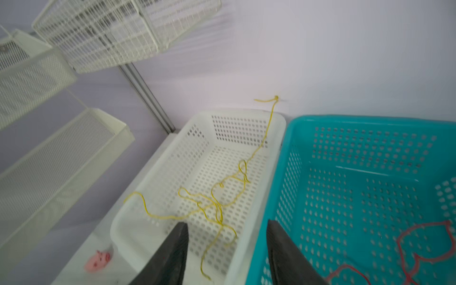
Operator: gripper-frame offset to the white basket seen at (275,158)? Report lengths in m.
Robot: It's 0.093 m to the right, 0.074 m down and 0.181 m forward.
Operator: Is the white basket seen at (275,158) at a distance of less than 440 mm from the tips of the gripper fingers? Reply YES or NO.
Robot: YES
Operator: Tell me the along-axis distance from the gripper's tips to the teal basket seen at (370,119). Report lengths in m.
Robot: Estimated 0.201 m.
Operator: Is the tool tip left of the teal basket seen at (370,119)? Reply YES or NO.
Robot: YES
